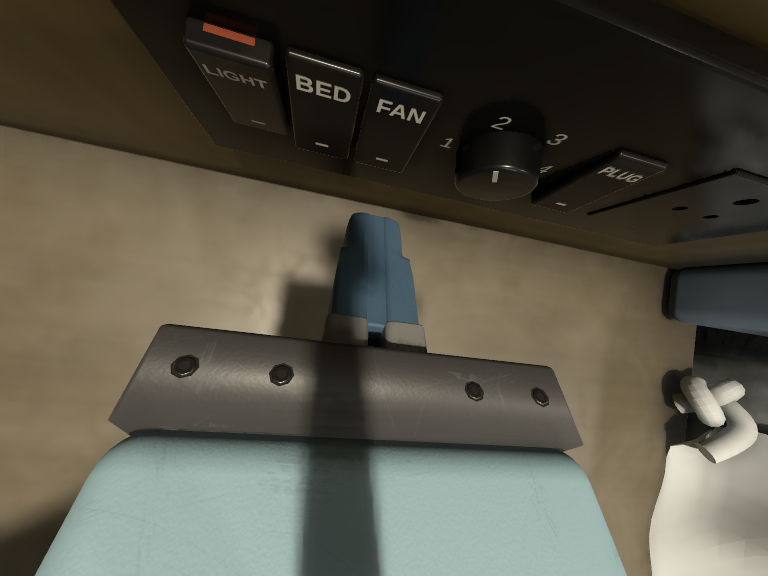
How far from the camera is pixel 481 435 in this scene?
6.2cm

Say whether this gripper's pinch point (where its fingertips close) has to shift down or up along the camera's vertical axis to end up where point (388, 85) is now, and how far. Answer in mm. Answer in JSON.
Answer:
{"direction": "up", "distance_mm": 41}

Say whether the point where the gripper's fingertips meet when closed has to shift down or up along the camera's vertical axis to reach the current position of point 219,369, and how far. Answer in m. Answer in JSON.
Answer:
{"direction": "down", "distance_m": 0.033}

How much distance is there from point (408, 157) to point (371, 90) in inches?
1.30

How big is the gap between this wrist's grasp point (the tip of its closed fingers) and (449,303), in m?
0.122

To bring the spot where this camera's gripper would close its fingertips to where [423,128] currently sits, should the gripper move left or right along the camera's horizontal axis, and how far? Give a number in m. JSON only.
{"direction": "right", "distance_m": 0.021}

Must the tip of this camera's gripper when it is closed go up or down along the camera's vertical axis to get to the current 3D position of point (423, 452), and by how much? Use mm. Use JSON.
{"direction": "down", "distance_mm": 49}

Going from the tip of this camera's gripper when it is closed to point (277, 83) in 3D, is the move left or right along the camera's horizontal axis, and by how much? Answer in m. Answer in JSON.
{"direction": "left", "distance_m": 0.023}

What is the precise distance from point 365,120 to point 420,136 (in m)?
0.020

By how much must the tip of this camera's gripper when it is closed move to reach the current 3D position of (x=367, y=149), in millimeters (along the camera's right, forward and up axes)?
(1, -16, 37)

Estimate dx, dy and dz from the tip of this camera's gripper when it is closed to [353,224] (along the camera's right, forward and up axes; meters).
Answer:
(-0.003, -0.022, 0.006)

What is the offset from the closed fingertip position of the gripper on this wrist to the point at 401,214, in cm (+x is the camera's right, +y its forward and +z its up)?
(2.1, 9.5, 3.9)

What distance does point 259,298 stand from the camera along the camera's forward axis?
7.99 inches

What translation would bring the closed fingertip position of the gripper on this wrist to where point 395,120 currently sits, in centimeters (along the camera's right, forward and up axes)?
(1.2, -3.3, 3.8)

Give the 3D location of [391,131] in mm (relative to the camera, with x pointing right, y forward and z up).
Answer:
(3, 102, 54)

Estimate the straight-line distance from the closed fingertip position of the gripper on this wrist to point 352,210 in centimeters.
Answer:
9.7

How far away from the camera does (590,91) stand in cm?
7.8

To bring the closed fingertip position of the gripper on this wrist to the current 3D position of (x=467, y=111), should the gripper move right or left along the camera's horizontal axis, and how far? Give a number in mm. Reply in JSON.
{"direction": "right", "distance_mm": 34}

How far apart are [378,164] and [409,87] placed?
41mm

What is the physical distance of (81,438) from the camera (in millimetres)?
180
